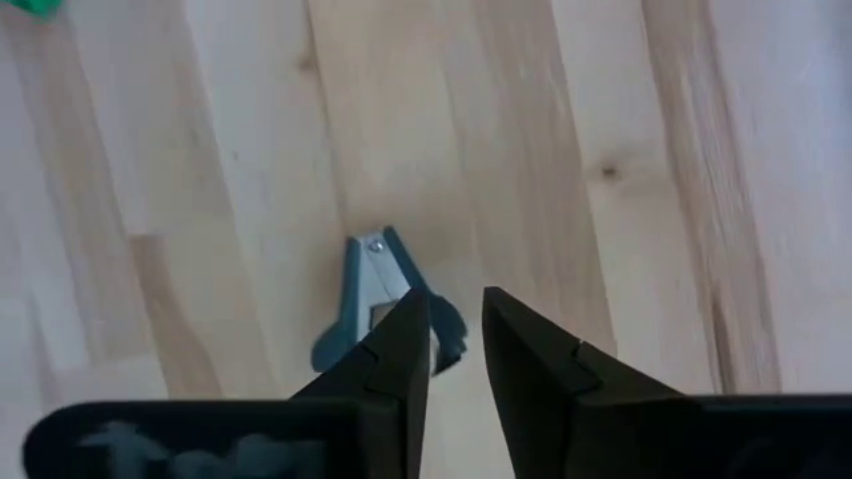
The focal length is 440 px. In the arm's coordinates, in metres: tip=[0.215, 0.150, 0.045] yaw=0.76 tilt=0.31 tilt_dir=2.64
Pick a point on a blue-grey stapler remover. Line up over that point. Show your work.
Blue-grey stapler remover: at (380, 270)
Spot straight below the gripper: (465, 278)
Offset right in the picture ≈ -0.028 m
Offset up in the picture ≈ 0.005 m
Picture right, in the arm's axes = (cos(yaw), sin(yaw)) = (cos(0.76), sin(0.76)) = (0.725, 0.689)
Picture up, in the arm's axes = (-sin(yaw), cos(yaw)) = (-0.689, 0.725)
Move = offset right * picture right + offset up * picture up = -0.028 * (0.725, 0.689) + 0.005 * (-0.689, 0.725) = (-0.024, -0.016) m
Target = tip + move = (0.215, 0.150) + (-0.024, -0.016) = (0.191, 0.134) m
Length of the move = sqrt((-0.024)^2 + (-0.016)^2) = 0.029 m
Lined up to begin with (within 0.02 m)? 0.029 >= 0.02, so no
